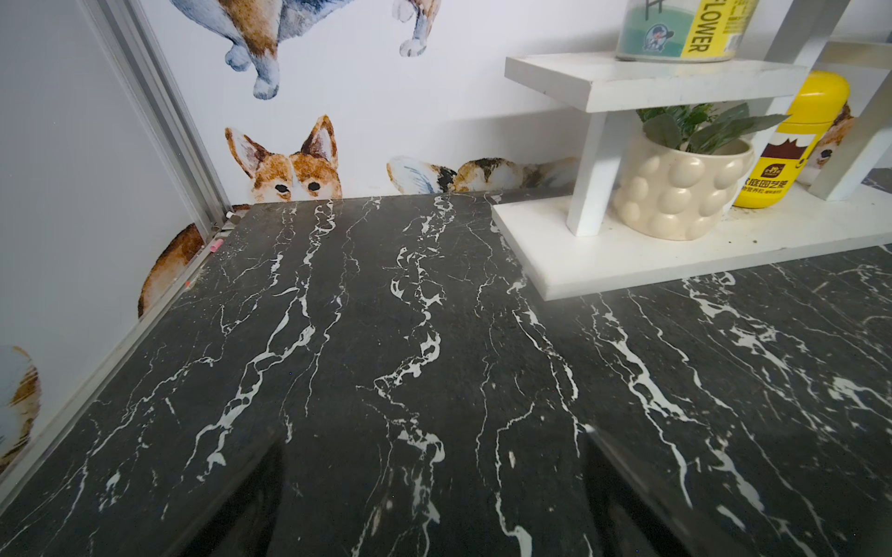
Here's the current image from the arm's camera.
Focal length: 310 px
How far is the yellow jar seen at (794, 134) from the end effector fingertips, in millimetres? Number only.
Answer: 444
